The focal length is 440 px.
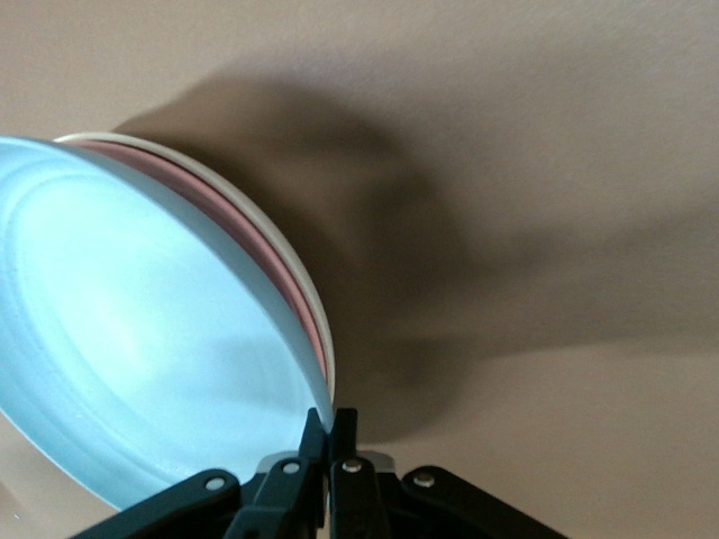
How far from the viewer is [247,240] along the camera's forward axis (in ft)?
0.45

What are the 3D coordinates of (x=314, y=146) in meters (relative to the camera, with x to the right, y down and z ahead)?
(-0.020, -0.051, 0.176)

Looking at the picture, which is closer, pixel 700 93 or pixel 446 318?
pixel 700 93

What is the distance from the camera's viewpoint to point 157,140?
0.20 meters

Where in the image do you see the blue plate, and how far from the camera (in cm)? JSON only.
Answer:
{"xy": [147, 349], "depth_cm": 18.4}

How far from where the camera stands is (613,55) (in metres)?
0.13

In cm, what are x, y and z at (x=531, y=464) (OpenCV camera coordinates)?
(8.2, 9.4, 21.0)

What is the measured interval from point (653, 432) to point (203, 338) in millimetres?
188

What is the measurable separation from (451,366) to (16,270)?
18.7cm

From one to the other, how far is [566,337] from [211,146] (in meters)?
0.17

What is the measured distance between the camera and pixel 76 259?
16.7cm

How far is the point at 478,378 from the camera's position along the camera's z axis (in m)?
0.20

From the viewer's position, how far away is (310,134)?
0.17m

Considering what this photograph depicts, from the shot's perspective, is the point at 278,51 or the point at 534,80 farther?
the point at 278,51

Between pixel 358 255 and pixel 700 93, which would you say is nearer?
pixel 700 93

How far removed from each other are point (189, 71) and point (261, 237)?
3.68 inches

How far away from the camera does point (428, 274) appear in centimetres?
18.3

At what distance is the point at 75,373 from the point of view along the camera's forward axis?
19.7 cm

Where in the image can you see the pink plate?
[305, 320]
